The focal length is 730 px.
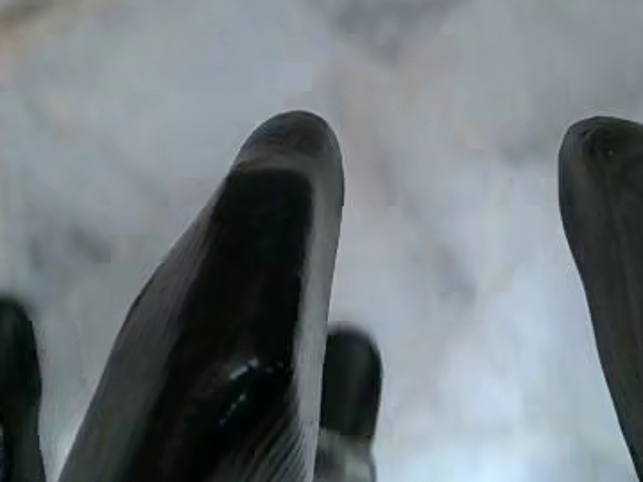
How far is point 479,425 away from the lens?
678 millimetres

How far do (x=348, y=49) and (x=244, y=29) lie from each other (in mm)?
106

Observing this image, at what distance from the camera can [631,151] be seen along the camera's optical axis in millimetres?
79

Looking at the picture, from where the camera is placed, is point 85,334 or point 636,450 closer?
point 636,450

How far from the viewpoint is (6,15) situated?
718mm

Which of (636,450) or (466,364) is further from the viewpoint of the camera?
(466,364)

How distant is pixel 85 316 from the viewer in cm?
69.0

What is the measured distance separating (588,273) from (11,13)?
75.5 cm

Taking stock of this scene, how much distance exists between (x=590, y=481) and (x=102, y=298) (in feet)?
1.575

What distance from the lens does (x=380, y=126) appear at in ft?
2.294

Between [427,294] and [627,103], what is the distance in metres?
0.292

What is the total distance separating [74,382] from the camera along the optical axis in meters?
0.685

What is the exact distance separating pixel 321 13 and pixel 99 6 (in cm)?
22.6

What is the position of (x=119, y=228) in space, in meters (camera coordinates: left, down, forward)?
(0.194, -0.014, 0.696)

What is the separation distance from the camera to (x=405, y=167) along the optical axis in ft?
2.283

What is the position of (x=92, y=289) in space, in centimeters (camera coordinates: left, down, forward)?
(21.6, 4.4, 69.2)

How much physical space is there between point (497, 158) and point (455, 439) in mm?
266

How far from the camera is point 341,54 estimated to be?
70.6cm

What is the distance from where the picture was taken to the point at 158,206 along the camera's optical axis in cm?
69.7

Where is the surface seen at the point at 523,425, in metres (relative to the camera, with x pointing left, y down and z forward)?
(-0.186, 0.168, 0.679)
